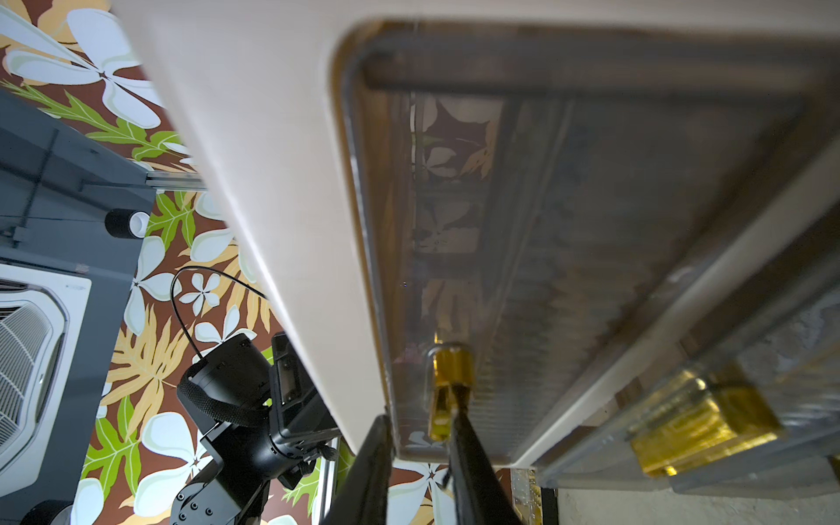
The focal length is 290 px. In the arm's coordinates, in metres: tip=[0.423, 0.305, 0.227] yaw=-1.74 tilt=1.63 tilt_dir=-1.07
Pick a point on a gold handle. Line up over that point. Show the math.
Gold handle: at (447, 386)
Where the gripper would land: (432, 431)
Error right in the image ≈ 0.012 m
Error up in the image ≈ -0.015 m (measured parallel to the ground, though from here the point appears above the landing spot)
Image right, in the arm's axes = (cos(yaw), sin(yaw)) = (cos(-1.74), sin(-1.74)) = (-0.168, -0.986)
Image up, in the arm's axes = (-sin(yaw), cos(yaw)) = (0.986, -0.168)
Move = error right × image right + error up × image up = 0.012 × (-0.168, -0.986) + (-0.015) × (0.986, -0.168) = (-0.017, -0.009) m
Target = tip + move = (0.423, 0.305) + (-0.017, -0.009) = (0.406, 0.296) m
Distance to move = √((-0.017)² + (-0.009)²) = 0.019 m
Lined up before the move (within 0.02 m)? 0.019 < 0.02, so yes
